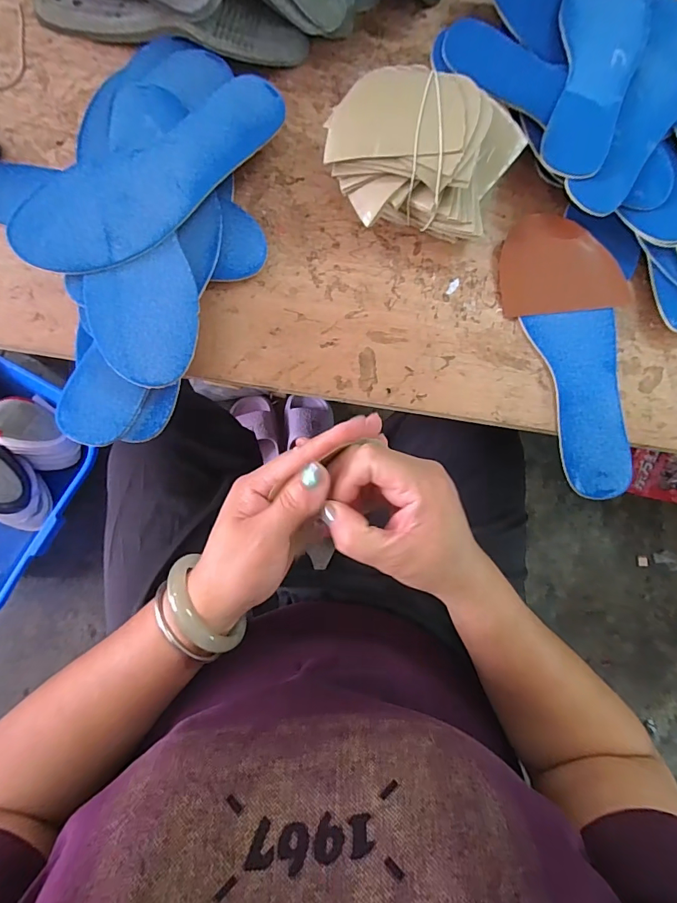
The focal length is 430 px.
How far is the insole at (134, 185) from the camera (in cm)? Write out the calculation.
Endpoints: (15, 254), (284, 107)
True size ≈ 24.4 cm
Apparent size = √((284 − 15)² + (254 − 107)²) = 307 px
Depth = focal length × true size ÷ apparent size = 430 × 24.4 ÷ 307 = 34.2 cm
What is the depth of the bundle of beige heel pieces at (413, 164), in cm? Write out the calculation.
Endpoints: (323, 149), (524, 149)
True size ≈ 17.3 cm
Apparent size = 524 − 323 = 201 px
Depth = focal length × true size ÷ apparent size = 430 × 17.3 ÷ 201 = 37.0 cm
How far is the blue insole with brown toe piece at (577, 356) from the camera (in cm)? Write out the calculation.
Endpoints: (523, 217), (628, 489)
True size ≈ 26.0 cm
Apparent size = √((628 − 523)² + (489 − 217)²) = 292 px
Depth = focal length × true size ÷ apparent size = 430 × 26.0 ÷ 292 = 38.3 cm
